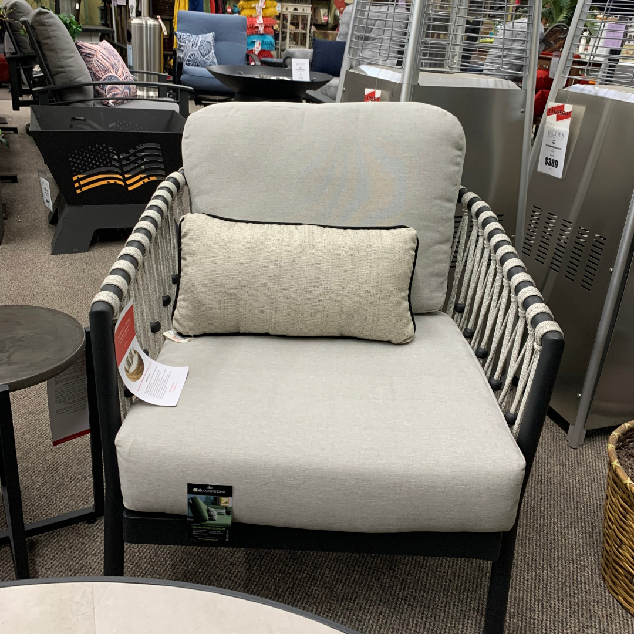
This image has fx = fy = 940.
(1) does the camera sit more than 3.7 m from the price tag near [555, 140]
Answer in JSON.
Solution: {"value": false}
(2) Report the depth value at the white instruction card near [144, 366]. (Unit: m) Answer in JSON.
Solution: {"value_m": 1.66}
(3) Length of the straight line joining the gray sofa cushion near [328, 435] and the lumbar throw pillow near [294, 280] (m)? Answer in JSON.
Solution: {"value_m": 0.35}
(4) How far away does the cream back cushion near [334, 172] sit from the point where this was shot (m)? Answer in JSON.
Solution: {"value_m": 1.91}
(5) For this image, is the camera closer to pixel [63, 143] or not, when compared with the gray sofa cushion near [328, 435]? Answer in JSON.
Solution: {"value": false}
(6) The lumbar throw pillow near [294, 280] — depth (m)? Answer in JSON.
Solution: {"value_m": 1.78}
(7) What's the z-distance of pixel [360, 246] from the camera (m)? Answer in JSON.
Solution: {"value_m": 1.80}
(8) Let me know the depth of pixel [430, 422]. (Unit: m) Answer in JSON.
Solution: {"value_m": 1.60}
